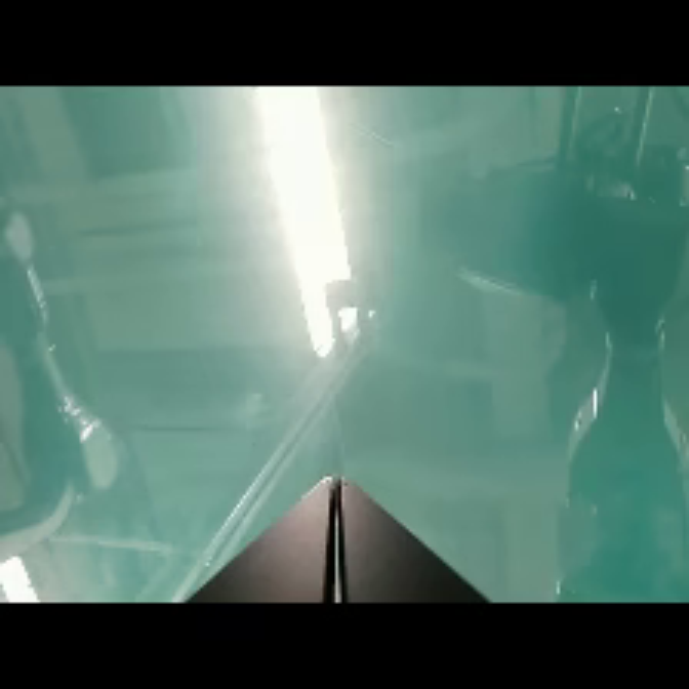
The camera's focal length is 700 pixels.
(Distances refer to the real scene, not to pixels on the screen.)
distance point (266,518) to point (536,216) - 0.166 m.
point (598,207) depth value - 0.211 m.
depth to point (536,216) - 0.217 m.
